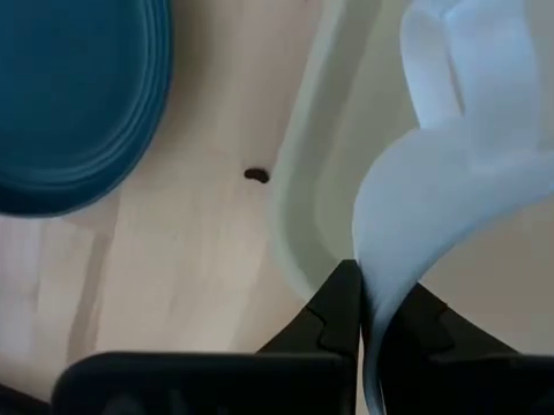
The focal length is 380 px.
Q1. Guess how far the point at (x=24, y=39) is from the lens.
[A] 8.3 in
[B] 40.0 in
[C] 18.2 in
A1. A

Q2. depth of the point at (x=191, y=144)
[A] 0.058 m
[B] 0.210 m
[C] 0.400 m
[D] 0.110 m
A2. B

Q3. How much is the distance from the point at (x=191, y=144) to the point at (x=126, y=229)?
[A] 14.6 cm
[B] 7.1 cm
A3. B

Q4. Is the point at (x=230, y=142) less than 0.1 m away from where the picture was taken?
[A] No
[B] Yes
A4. A

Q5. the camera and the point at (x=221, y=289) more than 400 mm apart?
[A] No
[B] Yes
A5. A

